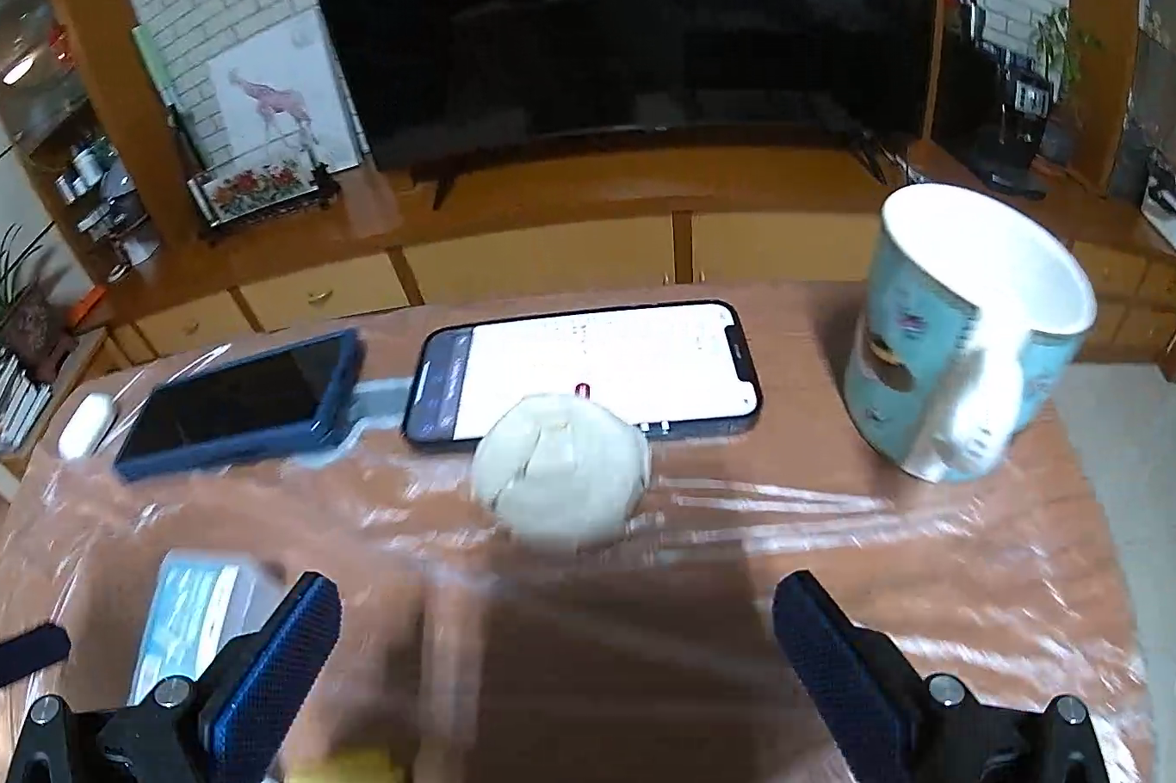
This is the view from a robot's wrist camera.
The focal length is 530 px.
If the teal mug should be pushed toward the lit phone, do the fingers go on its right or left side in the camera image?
right
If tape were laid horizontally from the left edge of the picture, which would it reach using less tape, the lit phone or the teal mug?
the lit phone
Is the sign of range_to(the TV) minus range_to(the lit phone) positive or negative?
positive
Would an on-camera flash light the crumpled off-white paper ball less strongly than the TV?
no
